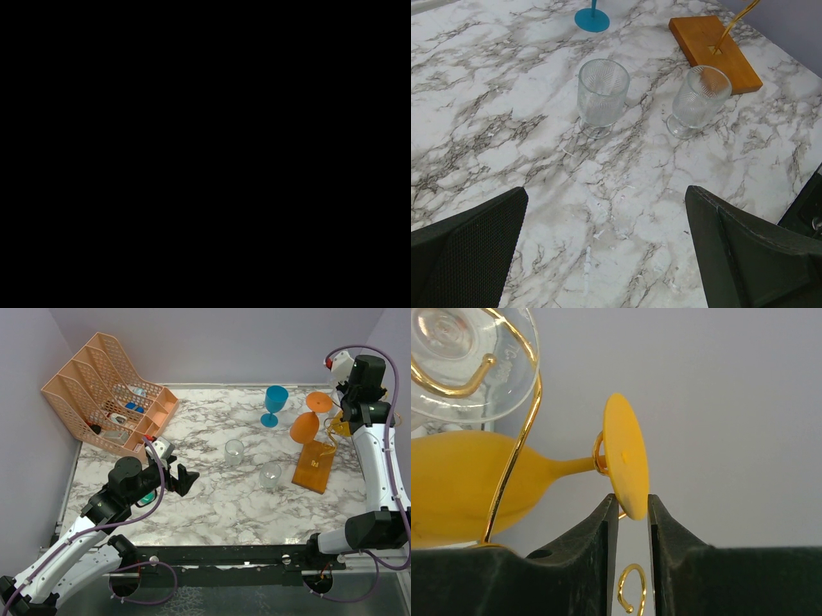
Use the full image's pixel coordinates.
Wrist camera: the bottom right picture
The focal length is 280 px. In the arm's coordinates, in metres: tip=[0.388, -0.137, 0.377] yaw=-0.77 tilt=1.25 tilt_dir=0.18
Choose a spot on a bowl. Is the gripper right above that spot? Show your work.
Bowl: pixel (441, 484)
Going straight down, the gripper lands at: (634, 499)
Gap right in the picture ≈ -0.047 m
Gap up in the picture ≈ 0.007 m
Picture right, in the arm's axes = (cos(yaw), sin(yaw)) = (cos(-0.77), sin(-0.77)) = (0.718, -0.696)
Picture up, in the arm's axes = (-sin(yaw), cos(yaw)) = (0.696, 0.718)
Move = gap right × picture right + gap up × picture up = -0.047 × (0.718, -0.696) + 0.007 × (0.696, 0.718) = (-0.029, 0.038) m
Goal = tip + move = (0.388, -0.137) + (-0.029, 0.038) = (0.359, -0.099) m
Distance to move = √((-0.029)² + 0.038²) = 0.048 m
Lined up (within 0.02 m)? 0.048 ≥ 0.02, so no
